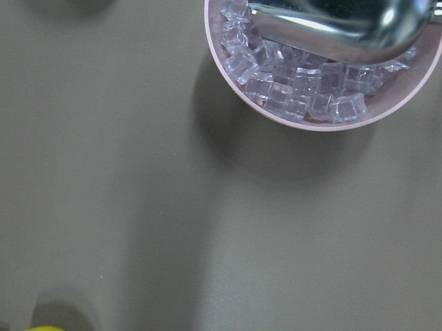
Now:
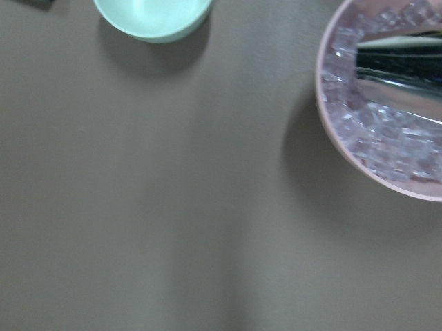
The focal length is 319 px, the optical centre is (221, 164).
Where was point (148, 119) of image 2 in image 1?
[61, 63]
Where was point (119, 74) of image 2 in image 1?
[32, 16]
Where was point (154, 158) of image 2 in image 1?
[65, 103]
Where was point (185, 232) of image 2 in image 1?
[95, 177]
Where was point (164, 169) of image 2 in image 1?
[75, 114]
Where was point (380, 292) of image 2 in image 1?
[283, 236]
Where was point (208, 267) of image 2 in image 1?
[117, 212]
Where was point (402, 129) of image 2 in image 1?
[297, 69]
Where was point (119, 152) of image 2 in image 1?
[30, 96]
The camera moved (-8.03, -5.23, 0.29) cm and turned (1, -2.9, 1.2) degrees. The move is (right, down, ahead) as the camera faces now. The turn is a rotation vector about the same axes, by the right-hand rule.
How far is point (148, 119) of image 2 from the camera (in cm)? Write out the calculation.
Same point in image 1: (61, 63)
Lens distortion: small
Without the rotation = (61, 63) rotated by (-1, 2.9, -1.2) degrees = (80, 74)
Parallax in x = 80 - 148 = -68 px
Pixels from centre = 80 - 221 = -141 px
Depth = (focal length * move right - pixels from centre * move ahead) / parallax = (319 * (-8.03) - (-141) * 0.29) / (-68) = (-2561.57 - (-40.89)) / (-68) = -2520.68 / (-68) = 37.1 cm
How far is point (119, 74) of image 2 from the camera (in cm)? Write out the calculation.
Same point in image 1: (32, 16)
Lens distortion: small
Without the rotation = (32, 16) rotated by (-1, 2.9, -1.2) degrees = (52, 30)
Parallax in x = 52 - 119 = -67 px
Pixels from centre = 52 - 221 = -169 px
Depth = (focal length * move right - pixels from centre * move ahead) / parallax = (319 * (-8.03) - (-169) * 0.29) / (-67) = (-2561.57 - (-49.01)) / (-67) = -2512.56 / (-67) = 37.5 cm
